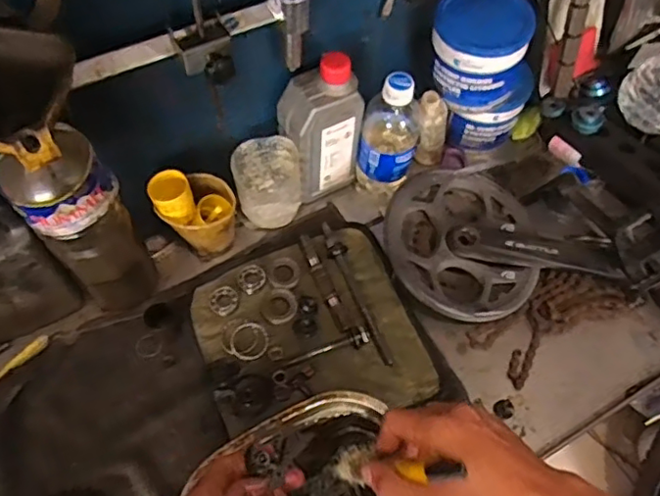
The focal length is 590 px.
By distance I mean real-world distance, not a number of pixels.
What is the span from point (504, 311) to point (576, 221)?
0.175m

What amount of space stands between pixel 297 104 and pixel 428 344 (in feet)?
0.921

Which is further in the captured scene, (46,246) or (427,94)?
(427,94)

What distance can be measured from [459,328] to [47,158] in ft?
1.422

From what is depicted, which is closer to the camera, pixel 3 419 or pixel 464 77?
pixel 3 419

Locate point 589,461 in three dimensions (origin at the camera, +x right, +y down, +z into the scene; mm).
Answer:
(597, 489, 1356)

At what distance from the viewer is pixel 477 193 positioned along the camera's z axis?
68.0 centimetres

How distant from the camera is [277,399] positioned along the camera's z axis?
22.90 inches

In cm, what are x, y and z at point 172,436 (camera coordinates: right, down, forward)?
(-14.9, 17.9, 56.1)

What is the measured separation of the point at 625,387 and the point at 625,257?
0.135 metres

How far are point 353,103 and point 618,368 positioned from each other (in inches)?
14.95

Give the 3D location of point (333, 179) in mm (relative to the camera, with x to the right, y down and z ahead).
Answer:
(4, -80, 692)

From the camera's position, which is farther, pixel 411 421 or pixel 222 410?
pixel 222 410

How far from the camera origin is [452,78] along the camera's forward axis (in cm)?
64.0

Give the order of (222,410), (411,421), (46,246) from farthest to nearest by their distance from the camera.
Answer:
1. (222,410)
2. (46,246)
3. (411,421)

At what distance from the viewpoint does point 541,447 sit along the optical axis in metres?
0.567

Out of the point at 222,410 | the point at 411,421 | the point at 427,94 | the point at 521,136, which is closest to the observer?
the point at 411,421

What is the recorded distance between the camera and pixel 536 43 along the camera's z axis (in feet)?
2.264

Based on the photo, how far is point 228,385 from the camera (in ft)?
1.938

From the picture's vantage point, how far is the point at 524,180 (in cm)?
69.1

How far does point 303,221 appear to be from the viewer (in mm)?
681

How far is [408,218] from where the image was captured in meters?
0.657

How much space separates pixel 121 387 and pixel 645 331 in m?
0.545
